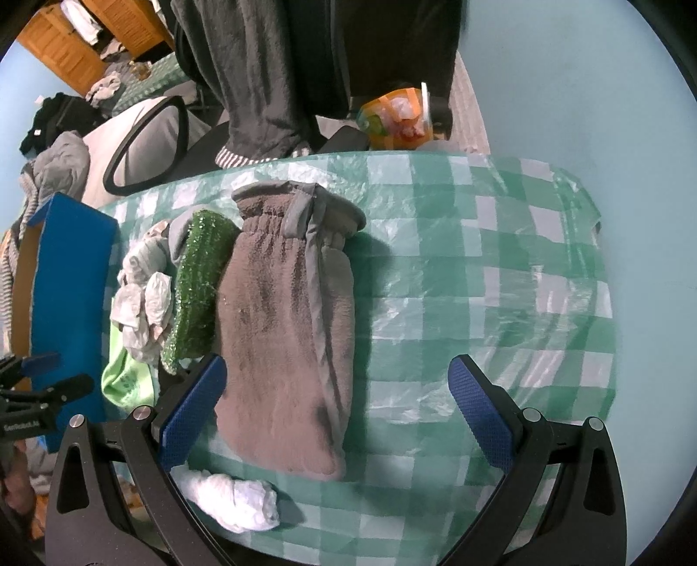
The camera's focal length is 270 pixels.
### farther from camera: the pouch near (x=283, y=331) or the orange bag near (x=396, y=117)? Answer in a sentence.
Depth comparison of the pouch near (x=283, y=331) and the orange bag near (x=396, y=117): the farther is the orange bag.

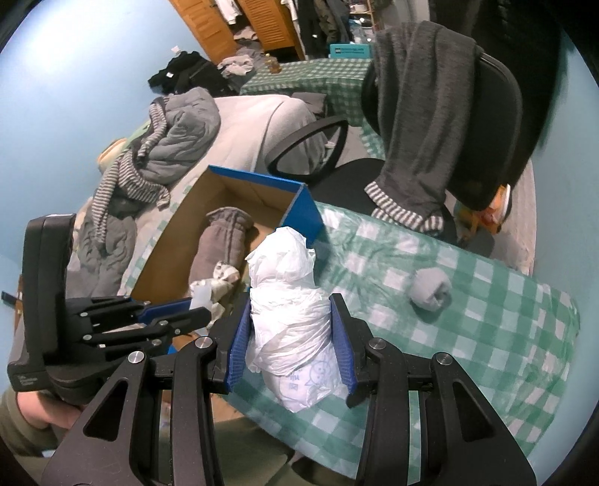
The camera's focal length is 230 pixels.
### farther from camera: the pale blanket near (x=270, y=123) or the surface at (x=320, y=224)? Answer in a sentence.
Depth comparison of the pale blanket near (x=270, y=123) and the surface at (x=320, y=224): the farther is the pale blanket near (x=270, y=123).

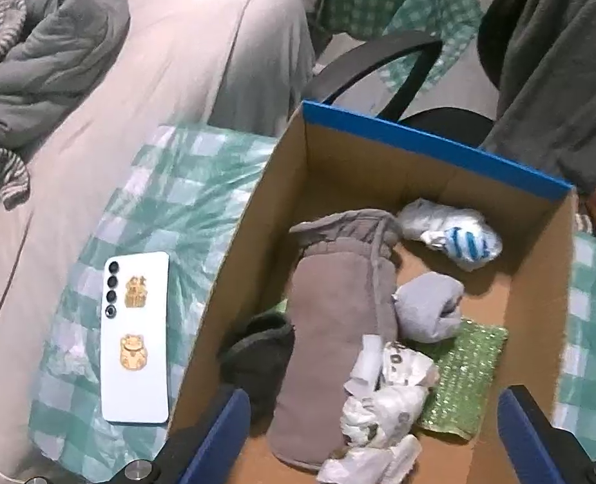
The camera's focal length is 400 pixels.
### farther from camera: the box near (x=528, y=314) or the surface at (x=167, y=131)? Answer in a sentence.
Depth comparison of the box near (x=528, y=314) and the surface at (x=167, y=131): the farther is the surface at (x=167, y=131).

